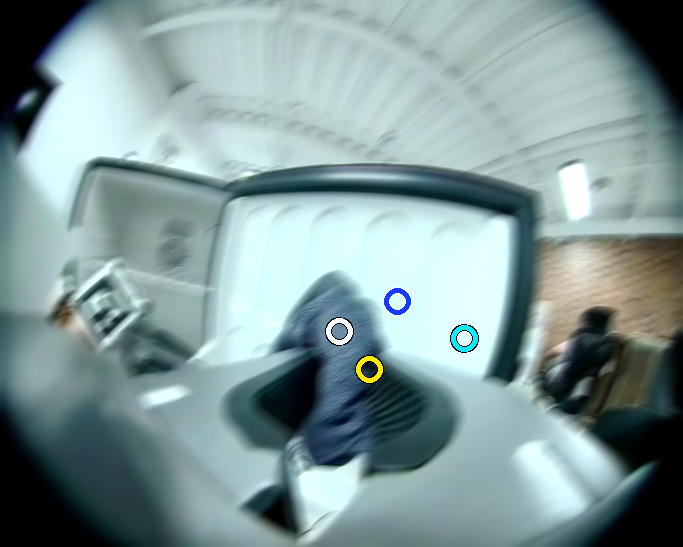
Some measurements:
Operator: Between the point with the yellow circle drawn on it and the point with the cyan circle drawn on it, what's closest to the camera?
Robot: point with the yellow circle drawn on it
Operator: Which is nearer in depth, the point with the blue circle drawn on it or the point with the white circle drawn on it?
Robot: point with the white circle drawn on it
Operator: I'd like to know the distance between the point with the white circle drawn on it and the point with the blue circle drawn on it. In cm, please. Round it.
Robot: 7
